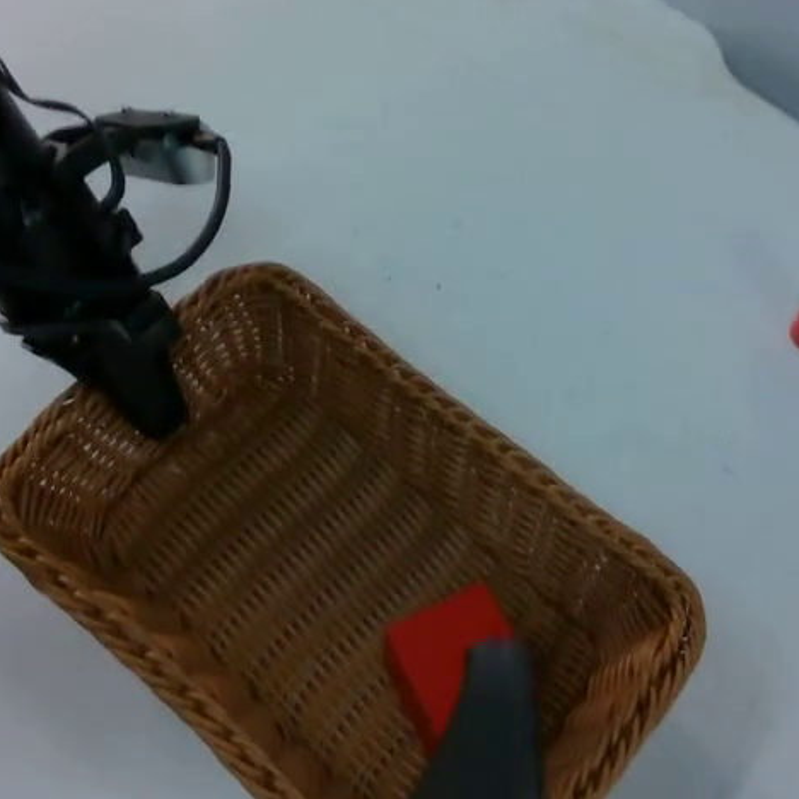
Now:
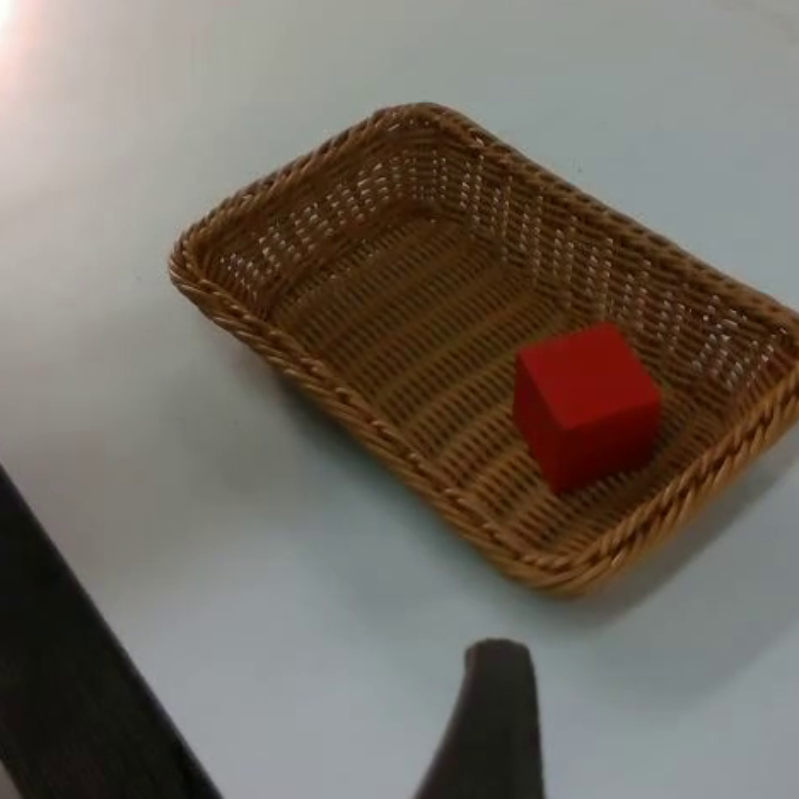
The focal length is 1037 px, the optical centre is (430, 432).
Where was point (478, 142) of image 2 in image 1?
[329, 322]
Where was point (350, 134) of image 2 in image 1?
[183, 308]
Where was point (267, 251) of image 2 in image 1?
[96, 455]
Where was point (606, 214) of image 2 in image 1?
[470, 425]
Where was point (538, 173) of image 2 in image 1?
[396, 365]
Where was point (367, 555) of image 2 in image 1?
out of view
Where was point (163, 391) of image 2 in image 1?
out of view
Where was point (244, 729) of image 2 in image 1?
out of view
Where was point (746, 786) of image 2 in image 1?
out of view
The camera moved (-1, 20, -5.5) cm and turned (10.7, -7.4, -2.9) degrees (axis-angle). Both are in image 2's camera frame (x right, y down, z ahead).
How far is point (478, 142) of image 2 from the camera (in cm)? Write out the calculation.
Match in image 1: (329, 322)
Lens distortion: small
With the camera's turn undone = (329, 322) rotated by (-10.7, 7.4, 2.9) degrees = (464, 515)
Parallax in y = 515 - 142 = 373 px
Pixels from centre = 515 - 432 = 83 px
Depth = (focal length · move down - pixels from centre · move ahead) / parallax = (1037 · 20 - 83 · (-5.5)) / 373 = (20740 - (-456.5)) / 373 = 21196.5 / 373 = 56.8 cm
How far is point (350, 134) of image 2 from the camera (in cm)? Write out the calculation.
Match in image 1: (183, 308)
Lens distortion: small
With the camera's turn undone = (183, 308) rotated by (-10.7, 7.4, 2.9) degrees = (324, 494)
Parallax in y = 494 - 134 = 360 px
Pixels from centre = 494 - 432 = 62 px
Depth = (focal length · move down - pixels from centre · move ahead) / parallax = (1037 · 20 - 62 · (-5.5)) / 360 = (20740 - (-341)) / 360 = 21081 / 360 = 58.6 cm
